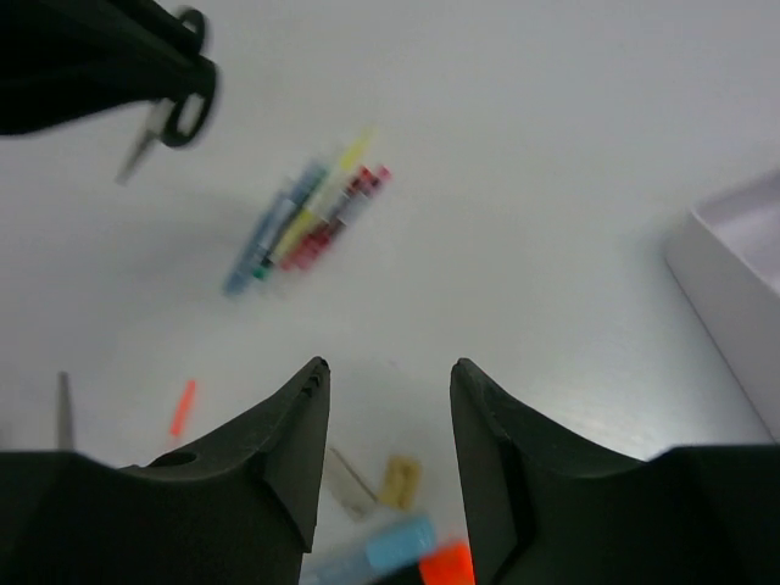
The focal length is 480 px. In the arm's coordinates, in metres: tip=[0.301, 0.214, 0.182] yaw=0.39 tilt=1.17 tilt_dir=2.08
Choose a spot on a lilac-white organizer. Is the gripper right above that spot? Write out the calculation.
Lilac-white organizer: at (724, 252)
Where the gripper would land: (471, 413)
Error right in the picture ≈ 0.145 m
Error up in the picture ≈ 0.071 m
Picture right, in the arm's axes = (cos(yaw), sin(yaw)) = (cos(0.39), sin(0.39)) = (0.925, 0.380)
Picture up, in the arm's axes = (-sin(yaw), cos(yaw)) = (-0.380, 0.925)
Move = error right · picture right + error up · picture up = 0.145 · (0.925, 0.380) + 0.071 · (-0.380, 0.925) = (0.107, 0.121) m
Goal = tip + move = (0.301, 0.214) + (0.107, 0.121) = (0.408, 0.335) m
Distance to move = √(0.107² + 0.121²) = 0.162 m
Lined up (within 0.02 m)? 0.162 ≥ 0.02, so no
